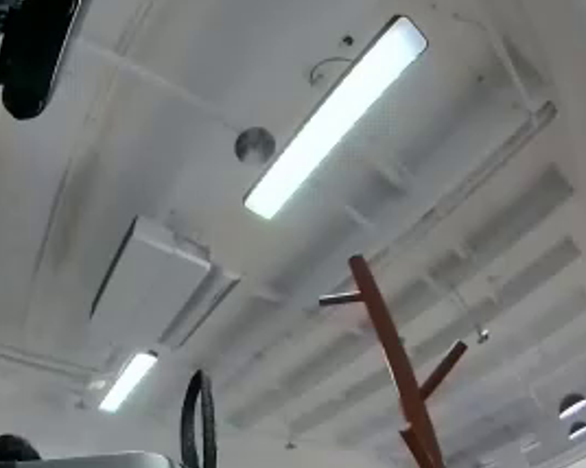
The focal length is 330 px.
Tell me if the rack located at 407,399 is farther away than the spot at 326,127.
no
Tell me if the spot at 493,291 is farther away than the spot at 202,47.
yes
Tell me if the spot at 335,232 is farther away than the spot at 189,259.
yes
How far away from the viewer does the spot at 51,180 sit, in cm?
~164 cm
